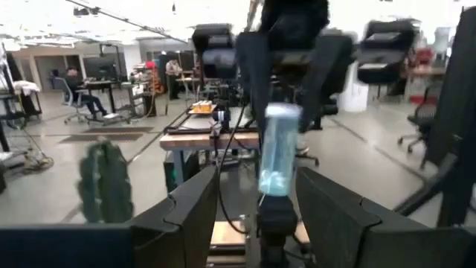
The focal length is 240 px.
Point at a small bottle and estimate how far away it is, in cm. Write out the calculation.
Position in the image: (283, 112)
Edge pixels: (275, 195), (284, 103)
Size in the image = √((284 - 275)² + (195 - 103)²) = 92 px
True size ≈ 5.5 cm
Depth = focal length × true size / size in the image = 240 × 5.5 / 92 = 14.3 cm
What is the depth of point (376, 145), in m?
3.513
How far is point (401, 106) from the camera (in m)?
5.610
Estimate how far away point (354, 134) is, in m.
4.029
